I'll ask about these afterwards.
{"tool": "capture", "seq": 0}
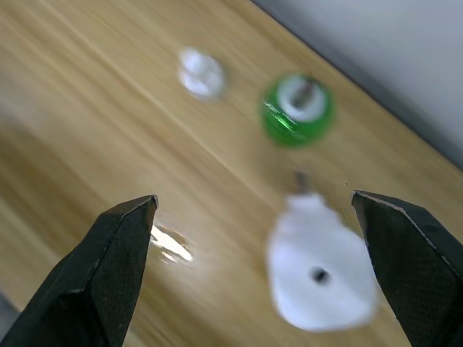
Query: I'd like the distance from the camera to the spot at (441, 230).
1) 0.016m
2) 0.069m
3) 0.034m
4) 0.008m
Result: 2) 0.069m
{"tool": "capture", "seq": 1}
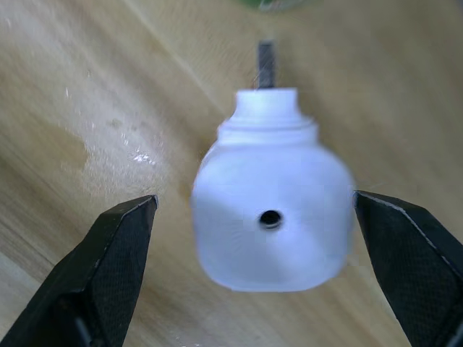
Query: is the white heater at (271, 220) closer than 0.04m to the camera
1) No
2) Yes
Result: 1) No
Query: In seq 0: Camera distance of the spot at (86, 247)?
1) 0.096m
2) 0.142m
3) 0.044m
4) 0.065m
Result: 4) 0.065m
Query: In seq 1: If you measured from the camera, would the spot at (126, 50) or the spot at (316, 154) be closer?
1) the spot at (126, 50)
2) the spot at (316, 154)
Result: 2) the spot at (316, 154)
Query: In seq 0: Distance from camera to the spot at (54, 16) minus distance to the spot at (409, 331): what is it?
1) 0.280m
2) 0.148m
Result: 2) 0.148m
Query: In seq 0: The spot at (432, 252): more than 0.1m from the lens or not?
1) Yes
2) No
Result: 2) No
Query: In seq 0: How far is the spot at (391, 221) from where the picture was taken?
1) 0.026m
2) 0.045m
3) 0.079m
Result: 3) 0.079m
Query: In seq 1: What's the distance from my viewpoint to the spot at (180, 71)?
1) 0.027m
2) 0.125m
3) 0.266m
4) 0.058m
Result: 2) 0.125m
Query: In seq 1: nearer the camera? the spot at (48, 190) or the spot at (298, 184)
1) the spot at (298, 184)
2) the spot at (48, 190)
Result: 1) the spot at (298, 184)
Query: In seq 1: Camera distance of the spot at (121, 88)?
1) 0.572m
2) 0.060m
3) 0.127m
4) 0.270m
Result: 3) 0.127m
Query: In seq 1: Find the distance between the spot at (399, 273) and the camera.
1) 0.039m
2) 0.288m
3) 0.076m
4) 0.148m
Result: 3) 0.076m
